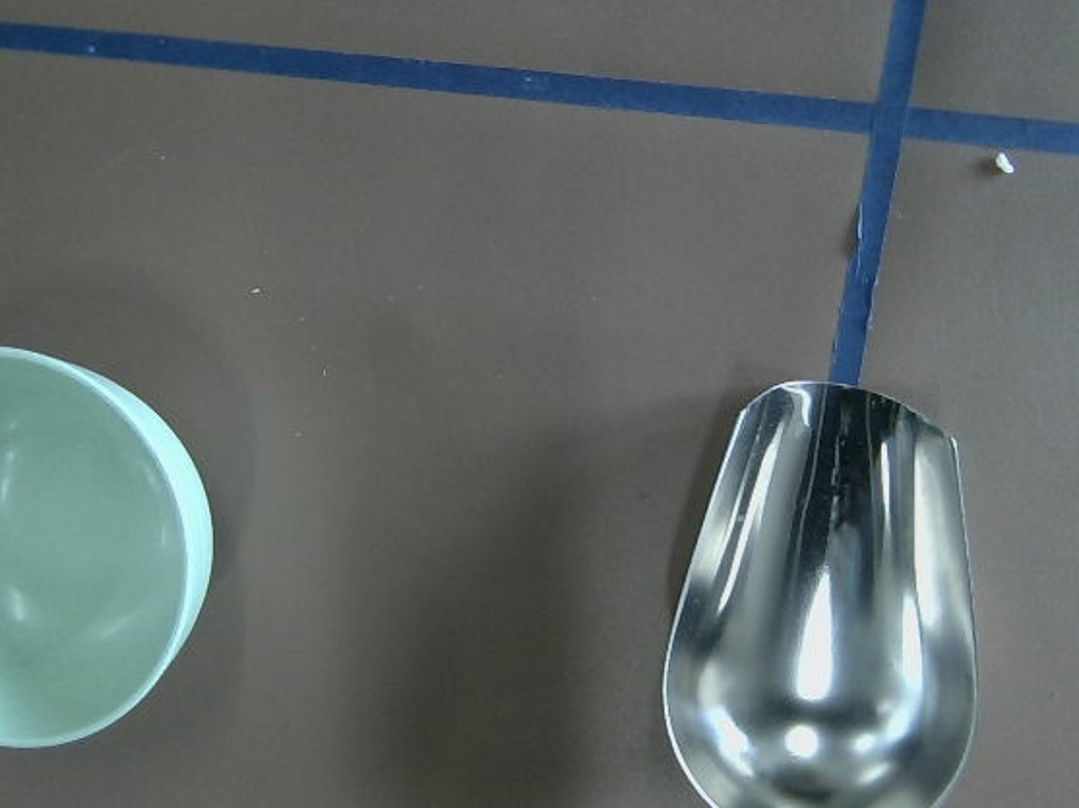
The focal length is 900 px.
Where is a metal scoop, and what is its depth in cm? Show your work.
Position in the image: (816, 624)
Endpoints: (675, 618), (973, 618)
Span in the image = 973 - 675 = 298 px
Real span ≈ 9.8 cm
Depth = focal length · real span / span in the image = 900 · 9.8 / 298 = 29.6 cm
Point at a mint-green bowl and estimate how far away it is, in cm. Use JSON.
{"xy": [39, 547], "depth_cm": 34.7}
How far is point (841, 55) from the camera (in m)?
0.300
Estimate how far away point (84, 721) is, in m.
0.316
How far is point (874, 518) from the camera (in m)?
0.298
